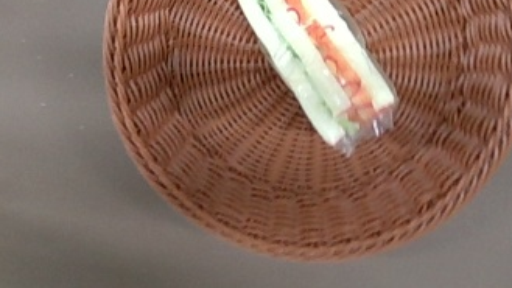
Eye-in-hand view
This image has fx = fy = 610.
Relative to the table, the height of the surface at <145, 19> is 0.036 m.
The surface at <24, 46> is 0.000 m above the table.
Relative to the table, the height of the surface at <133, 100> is 0.047 m.
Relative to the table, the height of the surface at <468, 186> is 0.055 m.
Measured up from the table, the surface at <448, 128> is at 0.020 m.
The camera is 0.466 m above the table.
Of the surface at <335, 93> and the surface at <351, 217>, the surface at <335, 93> is higher.
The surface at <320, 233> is 0.042 m above the table.
